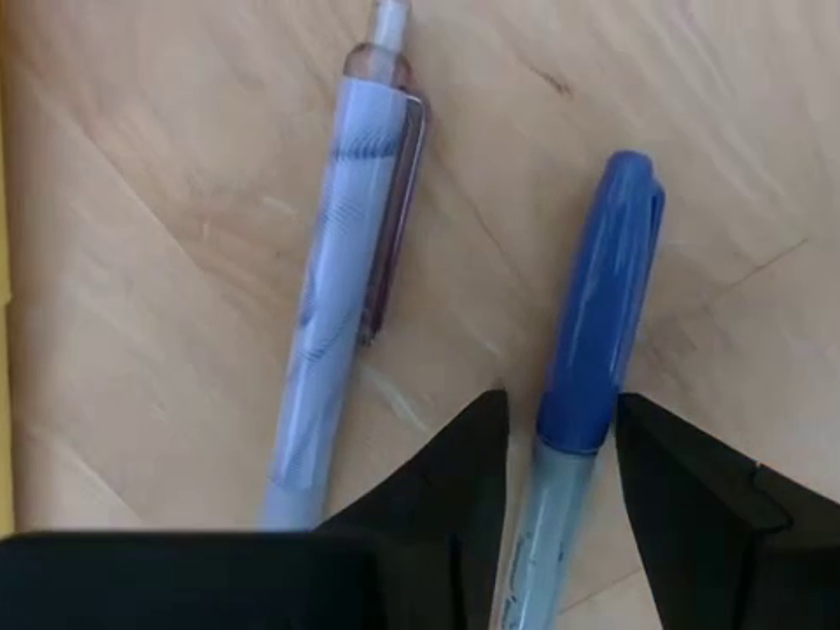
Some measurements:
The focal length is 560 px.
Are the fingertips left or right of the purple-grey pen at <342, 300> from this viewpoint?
Right.

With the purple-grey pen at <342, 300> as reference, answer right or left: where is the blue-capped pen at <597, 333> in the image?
Right.

